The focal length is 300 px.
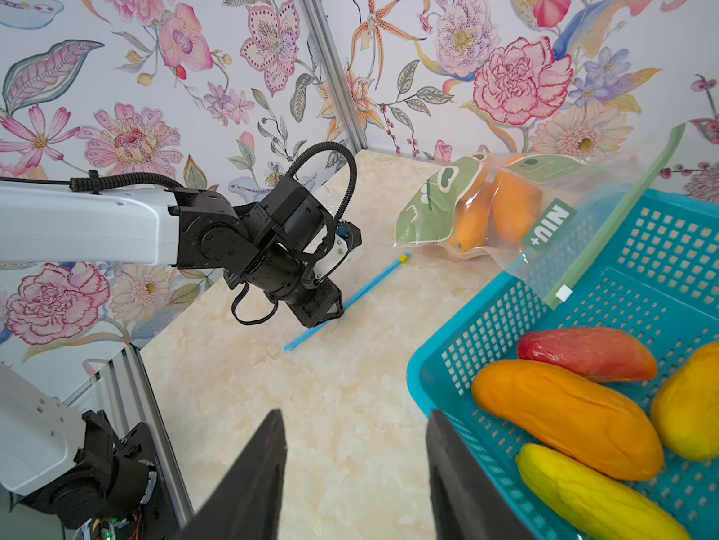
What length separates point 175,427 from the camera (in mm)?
493

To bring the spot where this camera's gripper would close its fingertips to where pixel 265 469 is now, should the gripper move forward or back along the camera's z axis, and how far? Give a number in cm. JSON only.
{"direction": "back", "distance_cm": 1.9}

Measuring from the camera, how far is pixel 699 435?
253mm

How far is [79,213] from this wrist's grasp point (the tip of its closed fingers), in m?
0.260

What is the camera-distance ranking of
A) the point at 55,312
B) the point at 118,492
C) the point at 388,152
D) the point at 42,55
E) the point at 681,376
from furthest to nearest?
1. the point at 388,152
2. the point at 55,312
3. the point at 42,55
4. the point at 118,492
5. the point at 681,376

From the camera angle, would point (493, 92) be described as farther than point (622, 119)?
Yes

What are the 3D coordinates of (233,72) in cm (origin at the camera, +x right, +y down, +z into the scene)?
(-26.1, -38.0, 60.8)

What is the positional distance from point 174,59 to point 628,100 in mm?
734

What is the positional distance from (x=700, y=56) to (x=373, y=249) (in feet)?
1.576

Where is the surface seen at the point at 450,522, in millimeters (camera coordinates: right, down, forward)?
(23, 59, 78)

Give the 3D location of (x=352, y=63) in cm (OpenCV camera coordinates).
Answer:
(-1.5, -45.2, 69.3)

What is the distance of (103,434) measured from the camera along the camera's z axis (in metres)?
0.392

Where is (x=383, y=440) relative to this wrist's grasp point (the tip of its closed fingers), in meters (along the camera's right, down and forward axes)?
(0.029, 0.148, 0.281)

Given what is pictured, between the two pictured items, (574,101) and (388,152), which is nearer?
(574,101)

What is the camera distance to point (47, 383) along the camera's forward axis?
59.5cm

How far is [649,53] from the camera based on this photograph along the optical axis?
1.181ft

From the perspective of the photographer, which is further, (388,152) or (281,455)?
(388,152)

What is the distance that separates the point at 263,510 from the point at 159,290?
2.367ft

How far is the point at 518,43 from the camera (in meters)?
0.443

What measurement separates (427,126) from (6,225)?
663 mm

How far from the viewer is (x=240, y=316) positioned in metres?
0.597

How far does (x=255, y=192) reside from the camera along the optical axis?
0.735 metres

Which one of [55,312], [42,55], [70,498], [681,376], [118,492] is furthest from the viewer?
[55,312]

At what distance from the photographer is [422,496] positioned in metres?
0.333

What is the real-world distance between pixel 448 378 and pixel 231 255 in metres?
0.262

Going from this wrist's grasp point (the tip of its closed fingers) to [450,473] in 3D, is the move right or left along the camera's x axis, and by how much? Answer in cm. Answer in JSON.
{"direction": "right", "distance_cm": 2.1}

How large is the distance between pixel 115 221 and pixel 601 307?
1.709 feet
